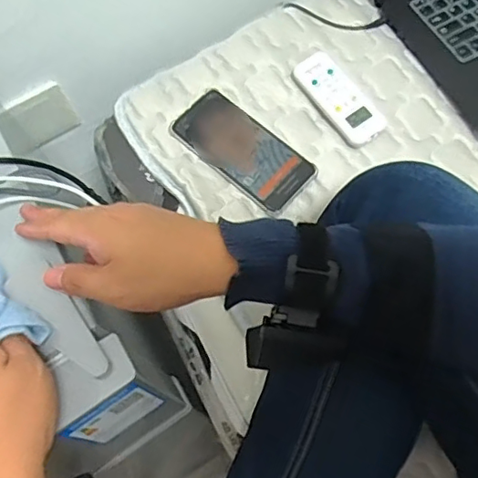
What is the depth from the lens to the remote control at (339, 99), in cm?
64.7
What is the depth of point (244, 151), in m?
0.622
